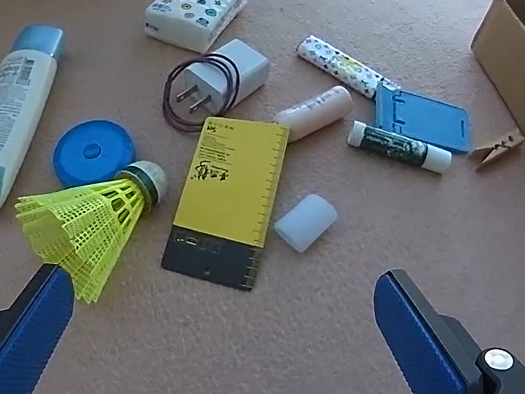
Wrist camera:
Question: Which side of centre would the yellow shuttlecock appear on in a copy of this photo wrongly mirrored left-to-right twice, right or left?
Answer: left

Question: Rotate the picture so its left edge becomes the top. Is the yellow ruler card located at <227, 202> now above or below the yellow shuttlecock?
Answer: below

